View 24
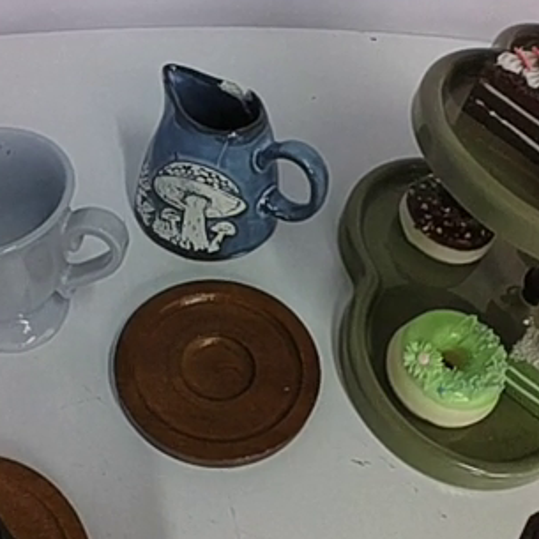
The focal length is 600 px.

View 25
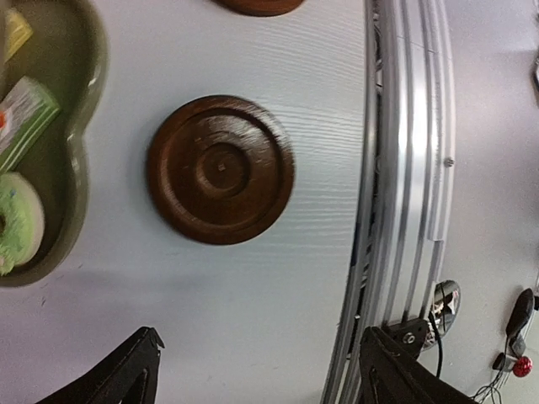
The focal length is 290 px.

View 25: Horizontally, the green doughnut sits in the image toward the left.
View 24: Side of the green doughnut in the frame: right.
